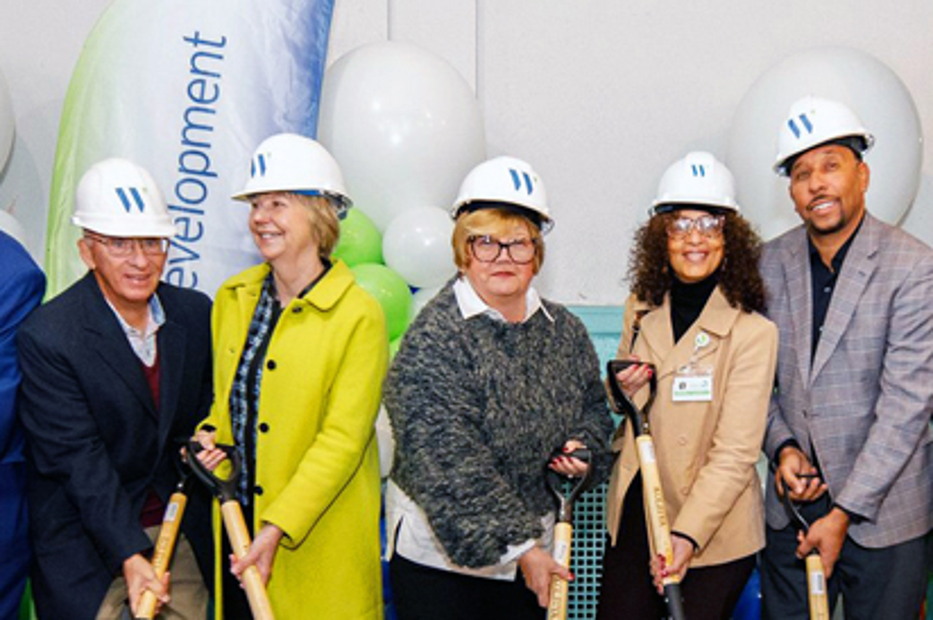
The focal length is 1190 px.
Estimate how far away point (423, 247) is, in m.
3.60
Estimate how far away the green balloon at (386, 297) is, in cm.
348.8
